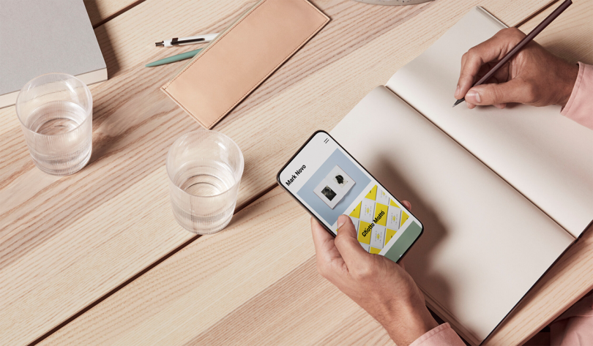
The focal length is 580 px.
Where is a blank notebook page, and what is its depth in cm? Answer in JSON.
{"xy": [454, 213], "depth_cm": 60.0}
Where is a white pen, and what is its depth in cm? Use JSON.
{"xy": [187, 40], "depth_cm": 67.9}
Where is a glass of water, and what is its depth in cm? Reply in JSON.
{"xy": [204, 180], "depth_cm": 62.0}
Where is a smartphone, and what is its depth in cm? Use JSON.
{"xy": [348, 197], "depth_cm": 58.4}
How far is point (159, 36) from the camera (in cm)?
68.3
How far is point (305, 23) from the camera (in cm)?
69.7
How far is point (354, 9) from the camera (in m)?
0.71
